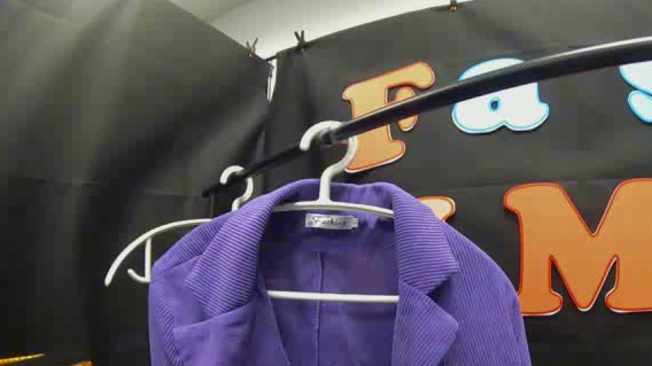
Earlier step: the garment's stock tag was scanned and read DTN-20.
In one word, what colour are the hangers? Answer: White
Report the depth value at pixel (387, 100). Roughly is fine. Answer: 1046 mm
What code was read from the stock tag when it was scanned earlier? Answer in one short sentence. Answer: The stock tag read DTN-20.
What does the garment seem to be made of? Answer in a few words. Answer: Ribbed fabric, like corduroy
Pixel (310, 351): less than 600 mm from camera? Return a boolean. Answer: true
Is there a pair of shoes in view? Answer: No, there are no shoes in view.
Looking at this photo, what's the depth of the black rail @ (587, 59)? Roughly is fine. Answer: 195 mm
